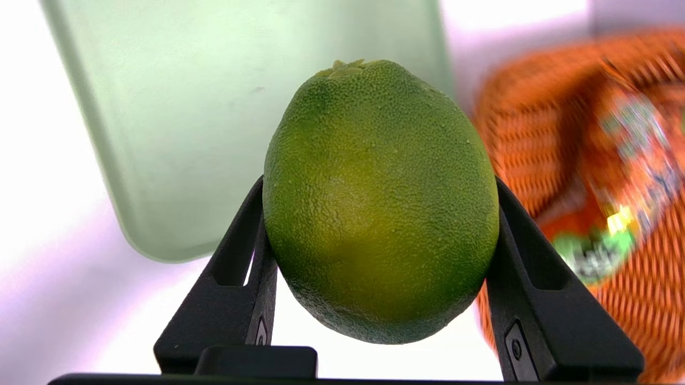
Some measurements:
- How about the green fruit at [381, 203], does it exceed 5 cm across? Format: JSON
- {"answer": true}
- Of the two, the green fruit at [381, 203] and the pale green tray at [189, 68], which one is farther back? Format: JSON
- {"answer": "pale green tray"}
